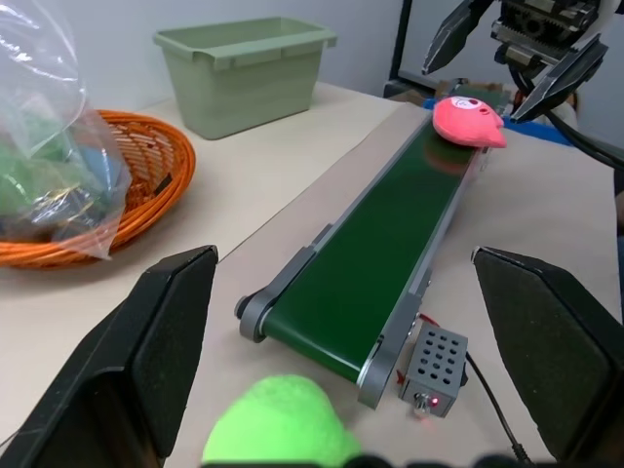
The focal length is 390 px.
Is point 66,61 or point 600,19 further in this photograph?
point 66,61

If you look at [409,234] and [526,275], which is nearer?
[526,275]

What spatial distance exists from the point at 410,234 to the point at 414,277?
1.74 inches

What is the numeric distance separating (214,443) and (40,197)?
0.801ft

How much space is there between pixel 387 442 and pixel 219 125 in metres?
0.500

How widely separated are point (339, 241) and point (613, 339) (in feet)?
0.850

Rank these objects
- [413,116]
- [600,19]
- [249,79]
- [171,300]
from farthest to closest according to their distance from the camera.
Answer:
[413,116] > [249,79] > [600,19] > [171,300]

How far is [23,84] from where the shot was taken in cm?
31.7

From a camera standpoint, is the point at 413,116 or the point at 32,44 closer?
the point at 32,44

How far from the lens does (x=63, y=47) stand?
1.108 feet

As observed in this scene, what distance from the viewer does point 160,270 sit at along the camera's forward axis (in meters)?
0.079

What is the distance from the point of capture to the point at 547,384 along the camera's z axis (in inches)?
2.87

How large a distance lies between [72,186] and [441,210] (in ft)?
1.080

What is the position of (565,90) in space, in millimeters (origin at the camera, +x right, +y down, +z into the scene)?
(149, -86, 224)

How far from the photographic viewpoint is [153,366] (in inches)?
2.50

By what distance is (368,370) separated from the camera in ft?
0.787

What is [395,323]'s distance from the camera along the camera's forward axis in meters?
0.266

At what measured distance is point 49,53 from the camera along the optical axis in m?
0.330

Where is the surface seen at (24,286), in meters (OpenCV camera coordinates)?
(-0.275, 0.049, 0.364)

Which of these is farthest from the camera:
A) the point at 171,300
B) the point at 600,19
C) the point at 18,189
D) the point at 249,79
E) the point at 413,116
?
the point at 413,116

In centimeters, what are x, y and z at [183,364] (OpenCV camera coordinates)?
(-2.6, 2.6, 7.7)

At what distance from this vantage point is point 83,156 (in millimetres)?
350
